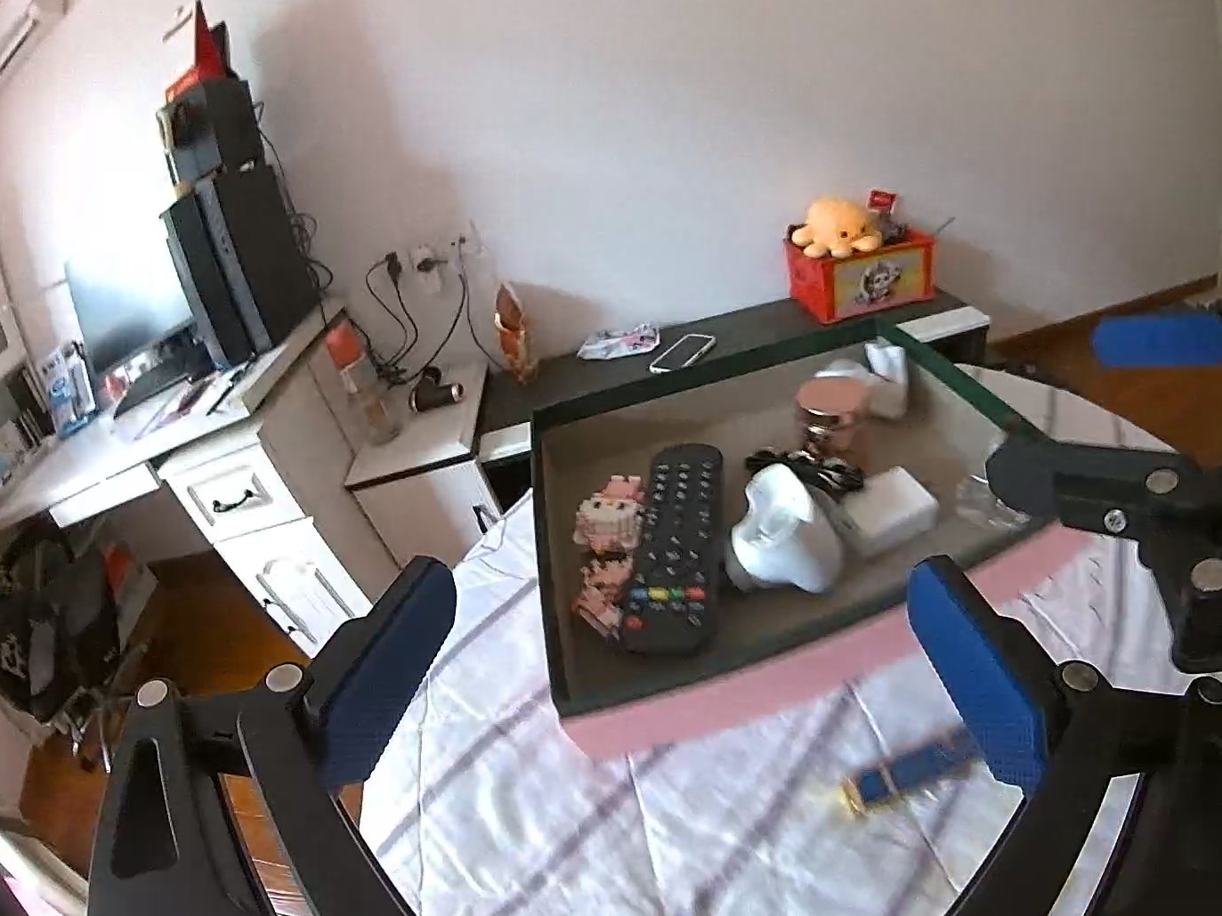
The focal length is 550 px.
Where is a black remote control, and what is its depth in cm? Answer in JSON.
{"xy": [672, 594], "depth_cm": 24.6}
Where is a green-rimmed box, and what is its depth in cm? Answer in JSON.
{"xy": [726, 401], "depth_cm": 40.7}
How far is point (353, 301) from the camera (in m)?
1.14
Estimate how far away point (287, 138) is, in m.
0.92
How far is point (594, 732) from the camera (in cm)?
19.4
